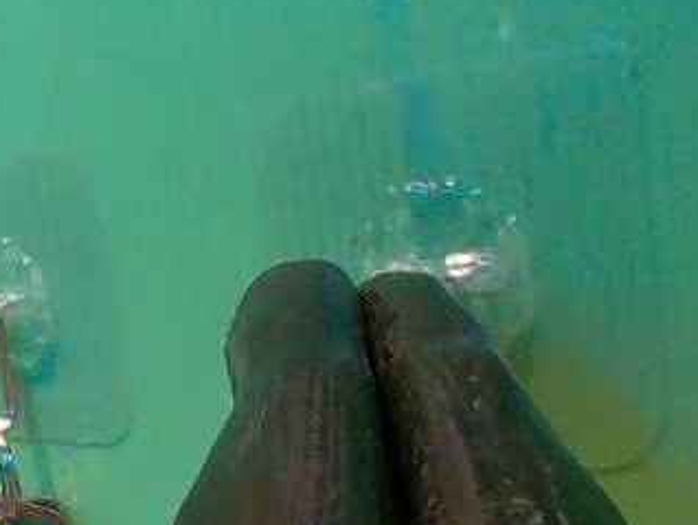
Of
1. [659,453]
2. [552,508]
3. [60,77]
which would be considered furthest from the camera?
[60,77]

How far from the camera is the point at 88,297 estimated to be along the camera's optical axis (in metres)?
0.164

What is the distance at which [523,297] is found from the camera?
12.4 cm

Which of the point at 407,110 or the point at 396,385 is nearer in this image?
the point at 396,385

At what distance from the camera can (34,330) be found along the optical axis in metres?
0.173

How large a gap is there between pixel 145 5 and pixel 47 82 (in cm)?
2.7

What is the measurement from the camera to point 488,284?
0.125 meters

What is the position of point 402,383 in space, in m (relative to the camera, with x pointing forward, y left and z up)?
(0.076, -0.004, -0.010)

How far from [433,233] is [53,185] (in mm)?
76

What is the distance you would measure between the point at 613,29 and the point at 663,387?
0.046 metres

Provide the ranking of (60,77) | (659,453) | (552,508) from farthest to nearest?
(60,77) → (659,453) → (552,508)

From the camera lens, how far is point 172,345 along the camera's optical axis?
0.156 meters

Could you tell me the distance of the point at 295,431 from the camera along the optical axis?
66 mm

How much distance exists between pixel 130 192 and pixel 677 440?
9.5 centimetres

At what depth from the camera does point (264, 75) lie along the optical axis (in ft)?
0.446

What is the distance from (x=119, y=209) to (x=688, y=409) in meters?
0.097

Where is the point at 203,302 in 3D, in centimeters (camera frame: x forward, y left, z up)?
(15.1, 2.5, -0.7)

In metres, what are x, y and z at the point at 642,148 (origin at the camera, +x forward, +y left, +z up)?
(0.113, -0.036, 0.014)

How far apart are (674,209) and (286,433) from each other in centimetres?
6.7

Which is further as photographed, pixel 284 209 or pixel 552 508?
pixel 284 209

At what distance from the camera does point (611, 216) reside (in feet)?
0.381

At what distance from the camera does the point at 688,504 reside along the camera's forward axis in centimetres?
11.9
